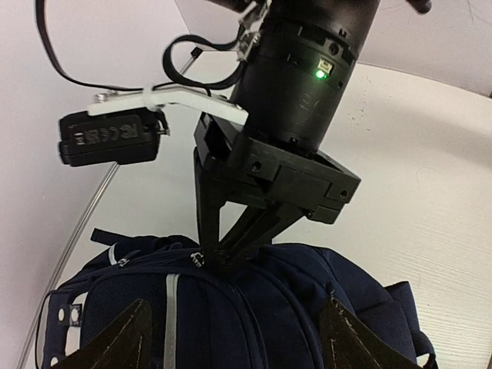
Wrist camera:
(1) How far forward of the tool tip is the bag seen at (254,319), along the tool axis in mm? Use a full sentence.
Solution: In the gripper's forward direction, the gap from the tips to the bag seen at (254,319) measures 36 mm.
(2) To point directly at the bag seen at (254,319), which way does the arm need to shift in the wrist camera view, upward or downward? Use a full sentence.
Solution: The gripper, to aim squarely at the bag seen at (254,319), must move in the image down.
